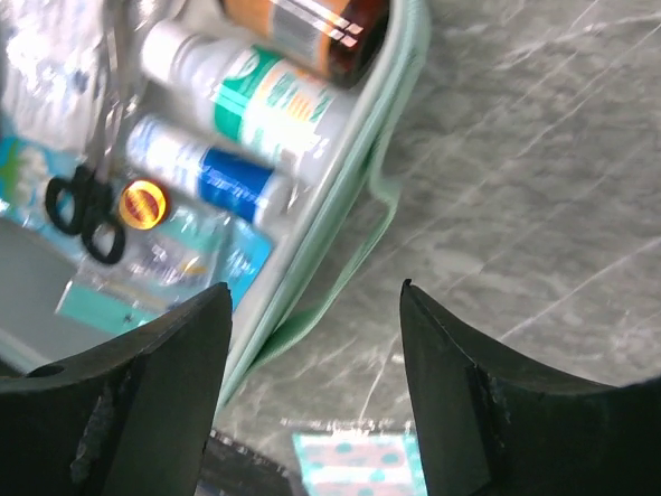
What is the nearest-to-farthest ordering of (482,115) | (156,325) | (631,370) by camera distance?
1. (156,325)
2. (482,115)
3. (631,370)

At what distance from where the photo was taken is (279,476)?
33.3 cm

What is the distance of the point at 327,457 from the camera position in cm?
31.1

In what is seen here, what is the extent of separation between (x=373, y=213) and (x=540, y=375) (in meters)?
0.171

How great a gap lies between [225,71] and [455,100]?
10.7 centimetres

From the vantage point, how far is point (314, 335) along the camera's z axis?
0.916 ft

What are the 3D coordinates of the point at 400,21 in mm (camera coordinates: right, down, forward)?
(21, -67, 128)

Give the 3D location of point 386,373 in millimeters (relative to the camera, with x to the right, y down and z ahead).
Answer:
(35, 78, 275)

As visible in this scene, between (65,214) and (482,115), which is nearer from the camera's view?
(482,115)

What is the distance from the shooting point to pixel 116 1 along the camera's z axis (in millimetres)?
195

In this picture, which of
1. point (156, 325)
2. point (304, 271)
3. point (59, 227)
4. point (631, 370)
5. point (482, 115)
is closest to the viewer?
point (156, 325)

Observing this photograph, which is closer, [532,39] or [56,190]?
[532,39]

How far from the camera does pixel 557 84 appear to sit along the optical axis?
194 mm

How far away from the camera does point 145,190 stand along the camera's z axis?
8.92 inches

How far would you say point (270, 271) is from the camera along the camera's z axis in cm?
17.6

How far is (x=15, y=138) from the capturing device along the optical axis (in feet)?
0.860

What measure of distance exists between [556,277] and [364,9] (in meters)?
0.160

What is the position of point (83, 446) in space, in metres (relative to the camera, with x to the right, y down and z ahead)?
(-0.035, 0.028, 0.062)

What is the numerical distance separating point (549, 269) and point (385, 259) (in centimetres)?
8.5

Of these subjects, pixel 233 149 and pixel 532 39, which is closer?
pixel 532 39

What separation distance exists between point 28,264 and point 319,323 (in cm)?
19.0

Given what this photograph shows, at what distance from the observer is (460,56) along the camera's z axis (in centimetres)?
20.0

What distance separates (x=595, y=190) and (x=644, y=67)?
5.5cm
